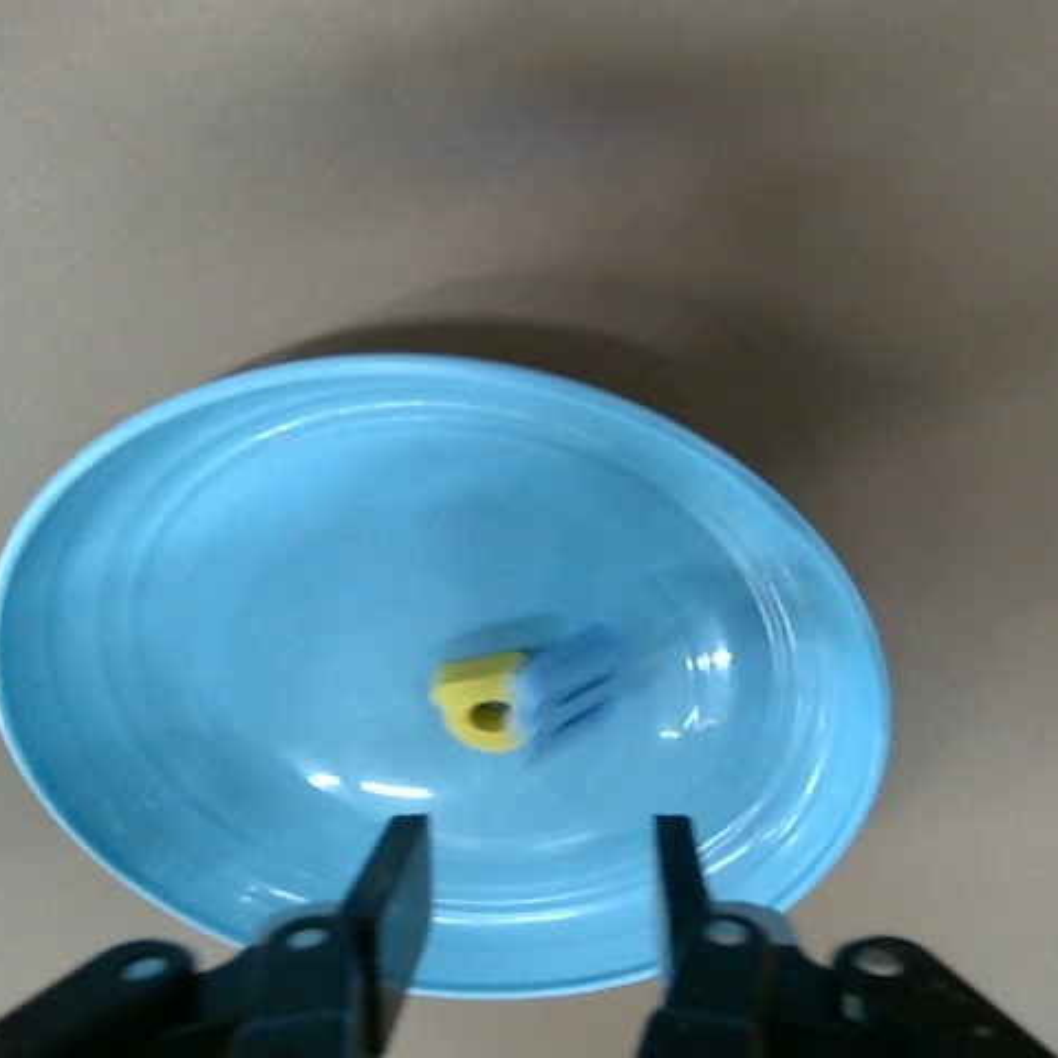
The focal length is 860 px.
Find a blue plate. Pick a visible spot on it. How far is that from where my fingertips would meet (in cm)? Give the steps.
Where the fingertips would meet: at (539, 861), depth ≈ 16.4 cm
Blue plate: at (278, 642), depth ≈ 19.9 cm
Forward = object depth − fingertip depth = 19.9 − 16.4 = 3.5 cm
Right of the fingertips ≈ -6.3 cm
Down from the fingertips ≈ -3.8 cm
Distance = √(forward² + right² + down²) = √(3.5² + (-6.3)² + (-3.8)²) = 8.1 cm
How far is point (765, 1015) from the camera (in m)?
0.101
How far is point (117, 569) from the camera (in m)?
0.180
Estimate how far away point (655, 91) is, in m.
0.141
